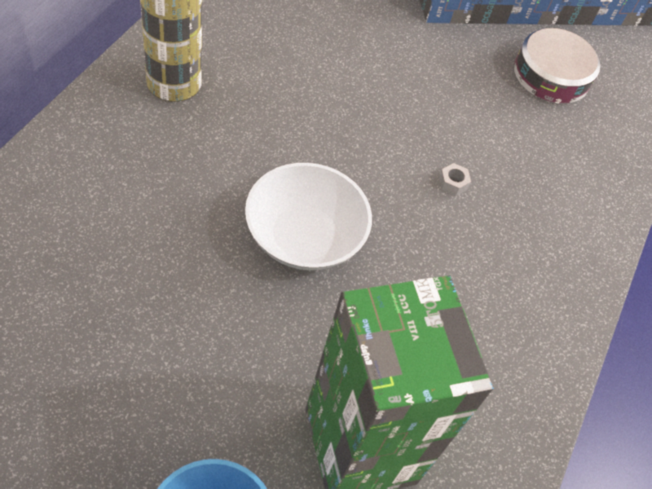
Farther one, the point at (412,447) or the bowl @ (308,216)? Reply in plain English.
I think the bowl @ (308,216).
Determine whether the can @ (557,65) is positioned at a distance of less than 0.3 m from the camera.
no
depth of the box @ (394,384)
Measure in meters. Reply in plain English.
Roughly 0.430 m from the viewpoint.
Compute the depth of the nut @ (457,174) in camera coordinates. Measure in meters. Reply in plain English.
The camera is 0.756 m from the nut @ (457,174).
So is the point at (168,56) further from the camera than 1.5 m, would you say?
no
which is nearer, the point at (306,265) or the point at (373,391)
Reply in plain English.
It's the point at (373,391).
